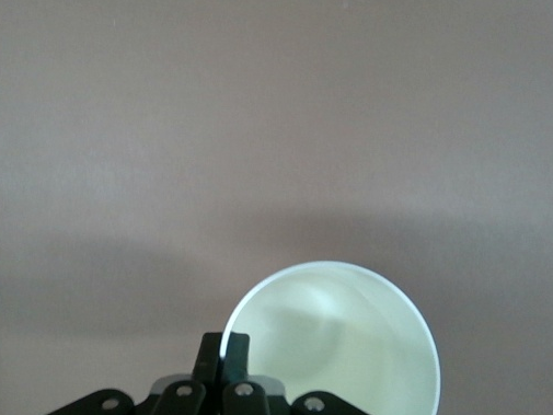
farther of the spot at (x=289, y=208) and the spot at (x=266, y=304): spot at (x=289, y=208)
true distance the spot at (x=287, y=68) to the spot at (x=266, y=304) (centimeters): 19.1
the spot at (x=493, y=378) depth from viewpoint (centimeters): 35.0
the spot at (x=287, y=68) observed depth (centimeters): 32.7
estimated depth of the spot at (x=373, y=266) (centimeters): 33.7
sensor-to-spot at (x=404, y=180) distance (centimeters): 33.9
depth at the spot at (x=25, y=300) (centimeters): 30.4
